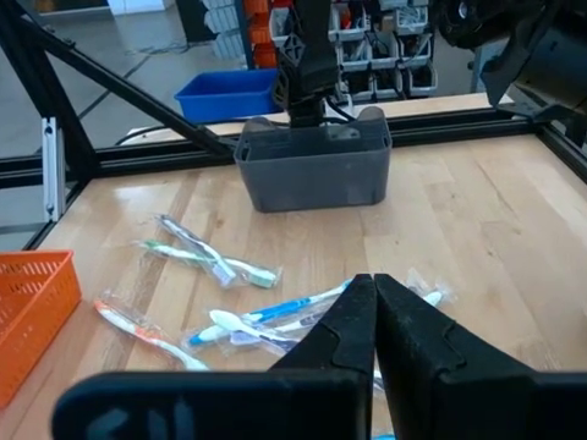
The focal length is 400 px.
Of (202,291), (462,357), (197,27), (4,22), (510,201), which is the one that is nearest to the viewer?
(462,357)

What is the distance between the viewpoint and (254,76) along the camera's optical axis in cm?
236.1

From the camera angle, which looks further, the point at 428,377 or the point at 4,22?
the point at 4,22

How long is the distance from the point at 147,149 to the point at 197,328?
398 millimetres

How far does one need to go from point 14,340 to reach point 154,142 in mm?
419

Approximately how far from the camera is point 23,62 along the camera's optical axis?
558 mm

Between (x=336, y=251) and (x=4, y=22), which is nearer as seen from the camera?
(x=336, y=251)

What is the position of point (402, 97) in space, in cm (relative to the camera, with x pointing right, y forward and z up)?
(62.0, 217.0, 69.3)

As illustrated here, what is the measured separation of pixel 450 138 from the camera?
610mm

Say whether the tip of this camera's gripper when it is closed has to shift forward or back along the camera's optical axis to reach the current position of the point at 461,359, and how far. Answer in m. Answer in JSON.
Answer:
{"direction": "back", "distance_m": 0.050}

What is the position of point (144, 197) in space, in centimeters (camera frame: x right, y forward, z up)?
(-21.8, 60.6, 3.3)

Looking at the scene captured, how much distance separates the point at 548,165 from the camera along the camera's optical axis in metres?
0.52

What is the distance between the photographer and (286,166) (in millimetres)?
475

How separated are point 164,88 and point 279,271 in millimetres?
3291

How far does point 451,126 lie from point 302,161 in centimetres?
29.9

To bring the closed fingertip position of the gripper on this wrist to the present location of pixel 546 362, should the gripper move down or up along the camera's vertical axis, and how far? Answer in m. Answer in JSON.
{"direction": "down", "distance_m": 0.098}

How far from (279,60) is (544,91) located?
14.85 inches

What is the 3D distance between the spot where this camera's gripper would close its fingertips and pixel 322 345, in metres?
0.05

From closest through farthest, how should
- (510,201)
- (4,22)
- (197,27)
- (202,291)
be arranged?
(202,291) < (510,201) < (4,22) < (197,27)

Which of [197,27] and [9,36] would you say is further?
[197,27]

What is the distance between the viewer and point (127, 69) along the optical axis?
3971 mm

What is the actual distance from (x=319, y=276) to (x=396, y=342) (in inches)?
13.70

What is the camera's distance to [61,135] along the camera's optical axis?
24.36 inches

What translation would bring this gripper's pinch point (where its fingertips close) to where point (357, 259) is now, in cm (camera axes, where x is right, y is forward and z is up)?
(5.1, 32.6, -2.5)

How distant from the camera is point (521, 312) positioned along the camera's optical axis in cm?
34.4

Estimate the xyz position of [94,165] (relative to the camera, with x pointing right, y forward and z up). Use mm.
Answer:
(-317, 665, 87)

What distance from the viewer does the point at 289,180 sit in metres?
0.49
